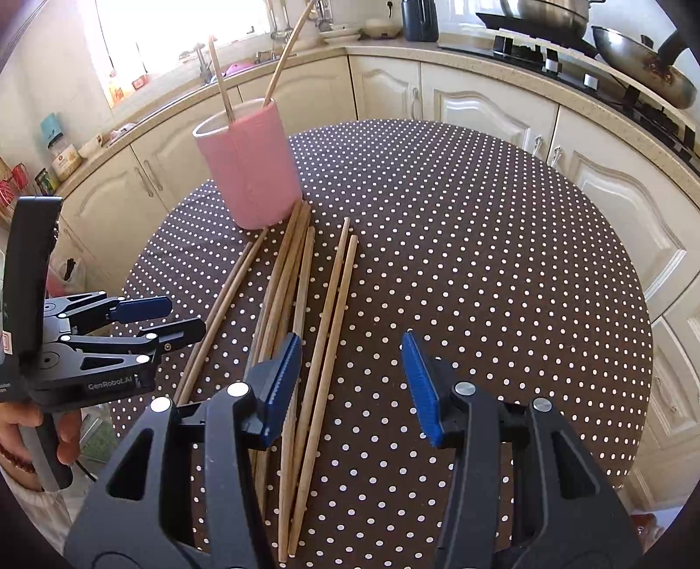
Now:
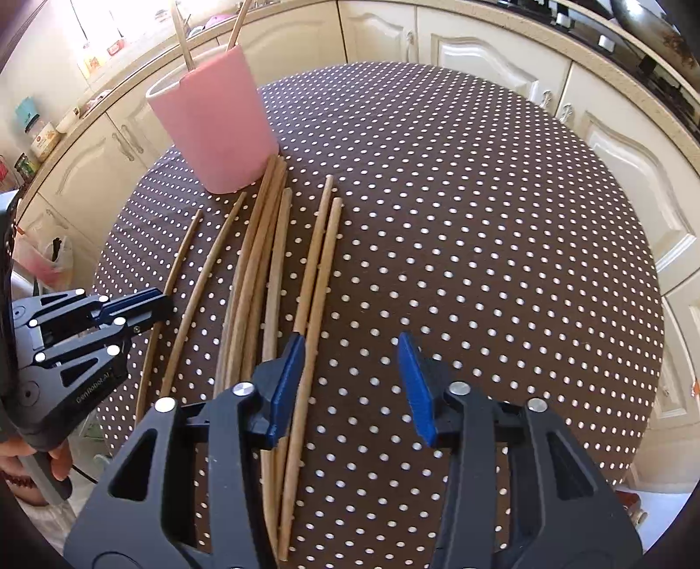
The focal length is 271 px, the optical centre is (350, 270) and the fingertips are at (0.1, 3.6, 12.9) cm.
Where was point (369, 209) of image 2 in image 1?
[380, 245]
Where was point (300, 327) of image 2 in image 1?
[322, 336]
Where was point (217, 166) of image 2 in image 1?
[252, 204]
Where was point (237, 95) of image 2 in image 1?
[275, 144]
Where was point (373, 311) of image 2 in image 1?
[383, 324]
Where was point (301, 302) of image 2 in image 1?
[323, 317]
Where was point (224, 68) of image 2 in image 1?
[266, 121]
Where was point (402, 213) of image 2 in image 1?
[407, 248]
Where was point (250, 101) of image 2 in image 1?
[282, 150]
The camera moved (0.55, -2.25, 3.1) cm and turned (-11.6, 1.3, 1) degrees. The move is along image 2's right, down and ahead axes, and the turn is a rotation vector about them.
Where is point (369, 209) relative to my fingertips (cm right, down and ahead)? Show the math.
Same point in image 1: (380, 245)
Lens distortion: small
With the camera's turn undone = (380, 245) rotated by (11.6, -1.3, -1) degrees = (374, 187)
Shift in y = 187 − 209 = -22 px
Pixels from centre = 187 − 270 = -83 px
Depth = (focal length × move down − pixels from centre × move ahead) ÷ shift = (271 × (-2.25) − (-83) × 3.1) ÷ (-22) = (-609.75 − (-257.3)) ÷ (-22) = -352.45 ÷ (-22) = 16.0 cm
Right of the camera = (x − centre x) × depth ÷ focal length = (369 − 350) × 16.0 ÷ 271 = 1.1 cm
Down from the camera = (y − centre y) × depth ÷ focal length = (209 − 270) × 16.0 ÷ 271 = -3.6 cm
From the fingertips = (right, down, depth) − fingertips = (1.1, -3.6, 16.0) − (0.1, 3.6, 12.9) = (1.0, -7.2, 3.1) cm
Between the fingers? no
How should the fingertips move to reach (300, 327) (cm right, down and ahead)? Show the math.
Same point in image 1: (322, 336)
Lens distortion: small
With the camera's turn undone = (322, 336) rotated by (11.6, -1.3, -1) degrees = (317, 280)
Shift in y = 280 − 327 = -47 px
Pixels from centre = 280 − 270 = 10 px
Depth = (focal length × move down − pixels from centre × move ahead) ÷ shift = (271 × (-2.25) − 10 × 3.1) ÷ (-47) = (-609.75 − 31) ÷ (-47) = -640.75 ÷ (-47) = 13.6 cm
Right of the camera ≈ -2.6 cm
Down from the camera ≈ 3.0 cm
From the fingertips = (right, down, depth) − fingertips = (-2.6, 3.0, 13.6) − (0.1, 3.6, 12.9) = (-2.7, -0.6, 0.7) cm
Between the fingers? maybe
